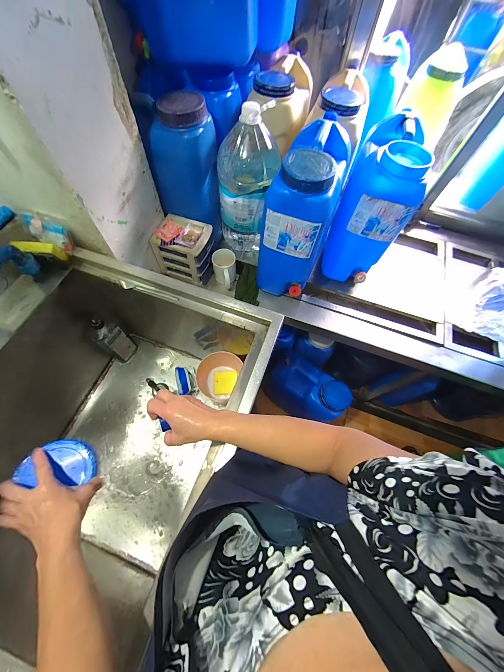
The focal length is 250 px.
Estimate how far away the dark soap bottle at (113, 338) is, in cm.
84.6
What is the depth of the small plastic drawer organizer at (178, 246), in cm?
87.1
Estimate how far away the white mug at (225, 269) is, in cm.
87.2
